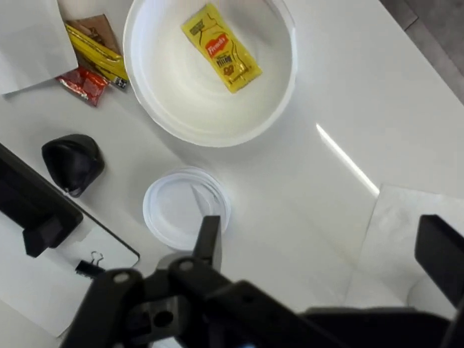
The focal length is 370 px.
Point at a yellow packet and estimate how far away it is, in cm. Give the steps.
Location: (223, 50)
Endpoints: (207, 59), (236, 37)
Size in pixels = √((236 − 207)² + (59 − 37)²) = 36 px
True size ≈ 3.6 cm
Depth = focal length × true size ÷ size in pixels = 370 × 3.6 ÷ 36 = 37.0 cm
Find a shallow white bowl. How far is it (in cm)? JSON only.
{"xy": [190, 100], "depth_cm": 38.0}
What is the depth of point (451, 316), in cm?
39.1
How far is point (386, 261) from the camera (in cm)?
44.7
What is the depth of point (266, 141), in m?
0.400
